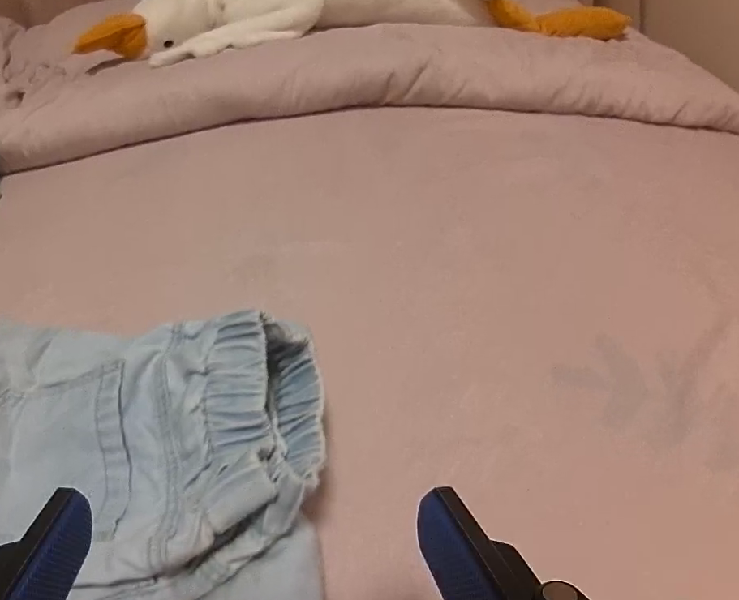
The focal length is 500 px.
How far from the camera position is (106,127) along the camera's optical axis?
0.54 meters

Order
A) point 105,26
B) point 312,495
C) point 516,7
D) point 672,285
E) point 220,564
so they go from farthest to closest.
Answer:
1. point 516,7
2. point 105,26
3. point 672,285
4. point 312,495
5. point 220,564

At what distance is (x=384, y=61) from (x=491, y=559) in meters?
0.61

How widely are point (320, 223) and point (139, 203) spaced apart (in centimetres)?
19.0

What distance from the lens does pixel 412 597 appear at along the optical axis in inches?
7.88

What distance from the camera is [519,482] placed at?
0.24 m

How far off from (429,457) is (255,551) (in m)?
0.10

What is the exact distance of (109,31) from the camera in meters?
0.61

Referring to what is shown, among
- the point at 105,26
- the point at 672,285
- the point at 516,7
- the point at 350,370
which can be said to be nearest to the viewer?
the point at 350,370

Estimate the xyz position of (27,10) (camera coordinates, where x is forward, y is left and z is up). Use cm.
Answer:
(88.4, 77.4, 76.7)

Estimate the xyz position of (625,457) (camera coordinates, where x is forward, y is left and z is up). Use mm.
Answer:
(256, -153, -83)

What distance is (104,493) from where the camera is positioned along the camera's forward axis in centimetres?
21.4

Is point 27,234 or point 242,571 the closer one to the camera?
point 242,571

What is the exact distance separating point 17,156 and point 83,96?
116mm

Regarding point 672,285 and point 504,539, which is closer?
point 504,539

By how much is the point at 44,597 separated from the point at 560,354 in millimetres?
310

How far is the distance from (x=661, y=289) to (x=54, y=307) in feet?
1.62

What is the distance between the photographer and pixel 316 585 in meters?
0.19

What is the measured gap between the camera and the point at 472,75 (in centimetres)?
59.8

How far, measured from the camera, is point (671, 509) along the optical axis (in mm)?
230

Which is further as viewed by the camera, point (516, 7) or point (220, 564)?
point (516, 7)

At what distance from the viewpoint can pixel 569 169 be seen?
50.4 centimetres

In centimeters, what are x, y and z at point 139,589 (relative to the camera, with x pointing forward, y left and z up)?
(18.5, 10.2, -13.3)
